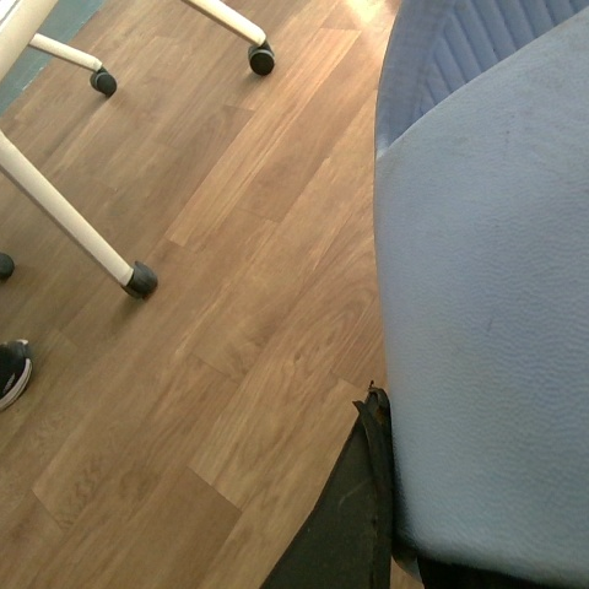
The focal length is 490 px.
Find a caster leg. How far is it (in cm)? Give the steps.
Position in the image: (141, 285)
Edge pixels: (134, 297), (149, 268)
Apparent size = √((149 - 134)² + (297 - 268)²) = 33 px
Physical size ≈ 5.3 cm
Depth = focal length · physical size / apparent size = 490 · 5.3 / 33 = 78.7 cm
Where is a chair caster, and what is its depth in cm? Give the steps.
Position in the image: (261, 55)
Edge pixels: (258, 46), (266, 75)
Apparent size = √((266 - 258)² + (75 - 46)²) = 30 px
Physical size ≈ 5.6 cm
Depth = focal length · physical size / apparent size = 490 · 5.6 / 30 = 91.5 cm
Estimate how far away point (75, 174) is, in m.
1.081
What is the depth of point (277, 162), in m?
0.845
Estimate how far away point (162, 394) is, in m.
0.718
